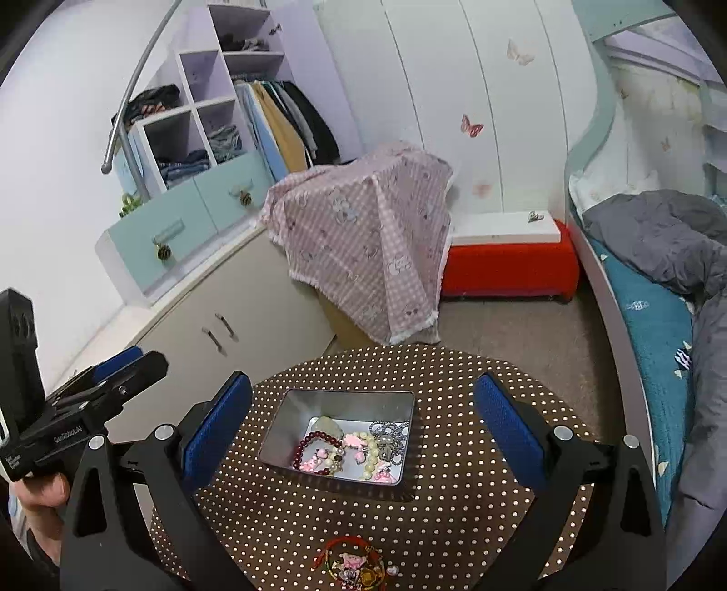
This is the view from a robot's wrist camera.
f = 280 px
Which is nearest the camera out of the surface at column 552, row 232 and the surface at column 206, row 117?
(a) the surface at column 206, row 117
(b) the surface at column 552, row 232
a

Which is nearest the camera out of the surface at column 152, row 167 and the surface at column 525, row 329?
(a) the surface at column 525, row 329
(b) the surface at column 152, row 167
b

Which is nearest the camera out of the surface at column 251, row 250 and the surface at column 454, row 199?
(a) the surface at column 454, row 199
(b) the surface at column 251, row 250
b

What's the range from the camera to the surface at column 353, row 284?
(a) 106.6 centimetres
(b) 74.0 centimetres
a

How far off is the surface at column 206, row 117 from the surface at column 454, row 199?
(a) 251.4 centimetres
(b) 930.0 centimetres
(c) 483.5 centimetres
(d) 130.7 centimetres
d

